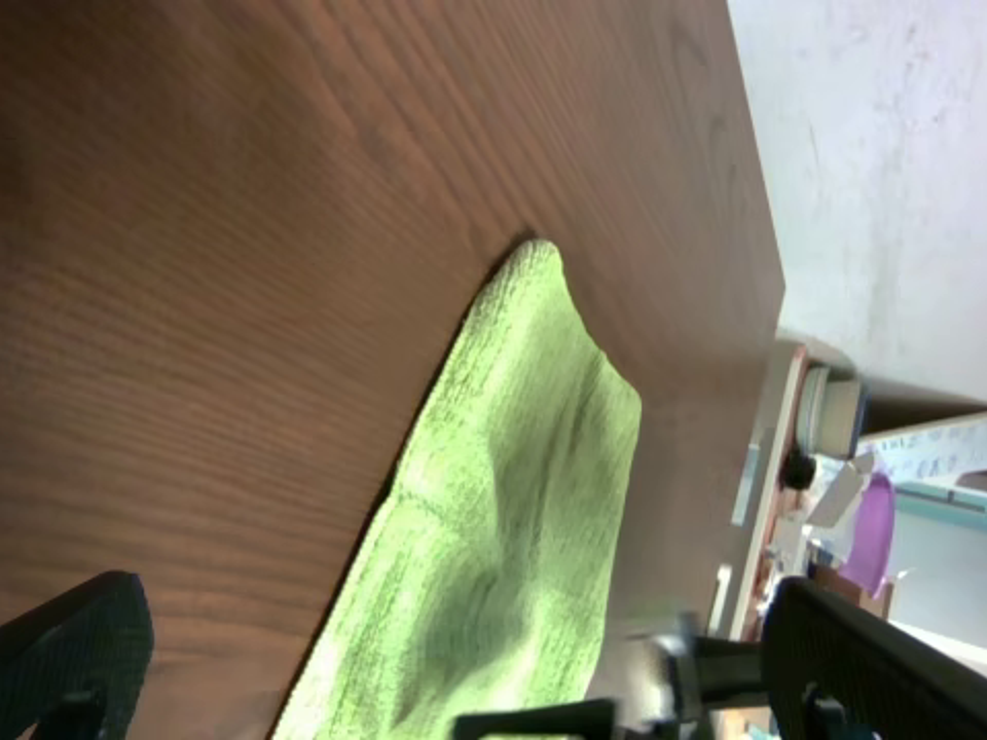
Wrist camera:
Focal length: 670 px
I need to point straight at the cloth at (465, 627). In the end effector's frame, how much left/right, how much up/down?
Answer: The gripper should go 0.009 m to the right and 0.204 m down.
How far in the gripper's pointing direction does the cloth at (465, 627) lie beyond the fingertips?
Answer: Looks like 0.186 m.
